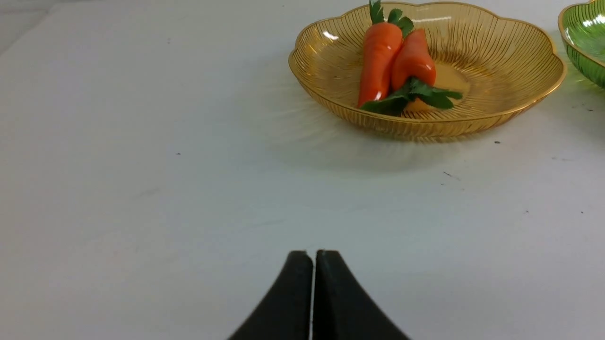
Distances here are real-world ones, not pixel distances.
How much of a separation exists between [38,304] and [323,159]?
217 mm

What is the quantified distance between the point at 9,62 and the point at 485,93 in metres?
0.537

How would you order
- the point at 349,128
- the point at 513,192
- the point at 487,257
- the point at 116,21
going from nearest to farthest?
the point at 487,257 → the point at 513,192 → the point at 349,128 → the point at 116,21

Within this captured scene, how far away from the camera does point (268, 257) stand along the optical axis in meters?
0.275

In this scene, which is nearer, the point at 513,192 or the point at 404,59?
the point at 513,192

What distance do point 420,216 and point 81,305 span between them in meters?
0.222

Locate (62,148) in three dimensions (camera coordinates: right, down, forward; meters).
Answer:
(-0.212, -0.024, 0.375)

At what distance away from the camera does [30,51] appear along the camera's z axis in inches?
20.97

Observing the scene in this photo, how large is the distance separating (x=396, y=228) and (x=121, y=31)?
1.550ft

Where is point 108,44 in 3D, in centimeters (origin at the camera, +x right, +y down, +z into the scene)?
(-24.5, -16.5, 53.9)

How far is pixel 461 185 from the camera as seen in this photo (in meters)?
0.319

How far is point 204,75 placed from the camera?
467mm

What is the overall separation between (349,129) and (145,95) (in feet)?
0.704

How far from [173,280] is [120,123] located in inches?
7.94

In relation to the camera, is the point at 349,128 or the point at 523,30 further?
the point at 523,30

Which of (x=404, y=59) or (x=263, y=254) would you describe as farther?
(x=404, y=59)

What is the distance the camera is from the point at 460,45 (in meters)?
0.461

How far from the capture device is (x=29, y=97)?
44.5cm

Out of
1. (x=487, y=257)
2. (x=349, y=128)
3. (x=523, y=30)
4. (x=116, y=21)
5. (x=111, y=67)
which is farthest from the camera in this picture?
(x=116, y=21)

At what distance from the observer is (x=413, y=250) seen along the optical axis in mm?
276

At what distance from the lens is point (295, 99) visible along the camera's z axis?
0.422 meters

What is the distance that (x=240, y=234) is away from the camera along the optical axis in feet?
0.955

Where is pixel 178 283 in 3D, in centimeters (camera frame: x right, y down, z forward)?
(-7.7, 6.6, 26.3)
